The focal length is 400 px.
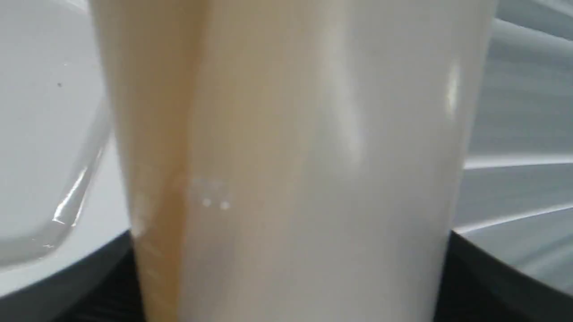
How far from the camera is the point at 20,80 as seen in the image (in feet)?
0.787

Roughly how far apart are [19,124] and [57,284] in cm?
22.0

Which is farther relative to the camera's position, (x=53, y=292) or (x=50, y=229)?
(x=50, y=229)

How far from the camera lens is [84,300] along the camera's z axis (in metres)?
0.071

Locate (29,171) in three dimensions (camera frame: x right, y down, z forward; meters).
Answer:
(-0.174, 0.013, 0.271)

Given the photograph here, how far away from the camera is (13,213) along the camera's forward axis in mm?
274

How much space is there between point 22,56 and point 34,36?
0.013 m

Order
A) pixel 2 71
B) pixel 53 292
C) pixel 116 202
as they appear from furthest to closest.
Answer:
pixel 116 202 → pixel 2 71 → pixel 53 292

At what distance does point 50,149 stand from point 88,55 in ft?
0.230

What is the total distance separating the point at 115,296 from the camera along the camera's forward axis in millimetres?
82

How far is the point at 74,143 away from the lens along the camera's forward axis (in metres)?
0.296

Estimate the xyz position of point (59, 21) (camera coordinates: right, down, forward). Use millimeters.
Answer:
(-139, -80, 246)

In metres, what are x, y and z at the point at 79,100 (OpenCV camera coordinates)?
(-0.147, -0.036, 0.285)

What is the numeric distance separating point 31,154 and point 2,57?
0.230 ft

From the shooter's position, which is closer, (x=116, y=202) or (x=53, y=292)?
(x=53, y=292)

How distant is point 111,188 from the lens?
35.3 cm

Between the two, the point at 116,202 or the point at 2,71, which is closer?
the point at 2,71

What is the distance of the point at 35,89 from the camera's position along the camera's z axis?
0.251 m

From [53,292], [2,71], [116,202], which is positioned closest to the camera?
[53,292]

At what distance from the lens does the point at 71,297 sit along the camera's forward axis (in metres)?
0.071

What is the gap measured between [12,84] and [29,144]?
0.044 m

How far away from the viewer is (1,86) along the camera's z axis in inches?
9.10
